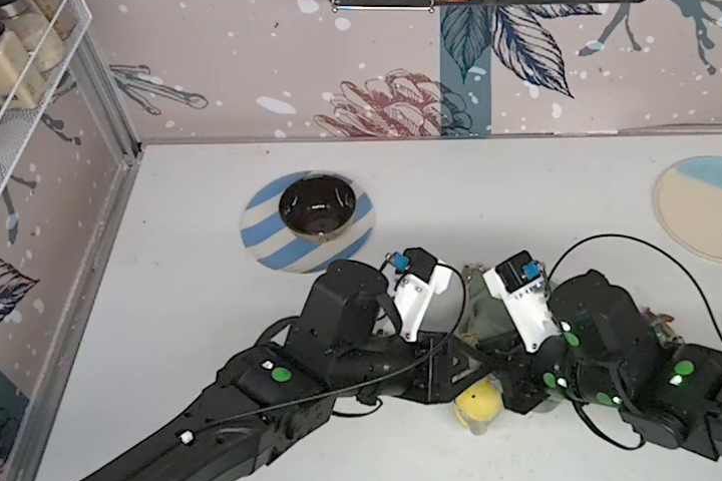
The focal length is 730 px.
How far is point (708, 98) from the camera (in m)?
1.256
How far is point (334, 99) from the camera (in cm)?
122.4
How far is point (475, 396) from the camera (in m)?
0.825
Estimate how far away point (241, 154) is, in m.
1.221
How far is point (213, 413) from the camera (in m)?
0.544
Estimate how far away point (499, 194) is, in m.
1.150
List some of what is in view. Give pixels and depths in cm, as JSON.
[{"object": "dark ceramic bowl", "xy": [315, 205], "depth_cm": 109.5}, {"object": "blue striped plate", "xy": [297, 221], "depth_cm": 109.1}, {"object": "cream and blue plate", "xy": [708, 205], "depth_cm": 113.1}]
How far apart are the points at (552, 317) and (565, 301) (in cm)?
1.8
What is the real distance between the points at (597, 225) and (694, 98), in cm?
32.0
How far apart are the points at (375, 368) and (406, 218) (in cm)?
47.3
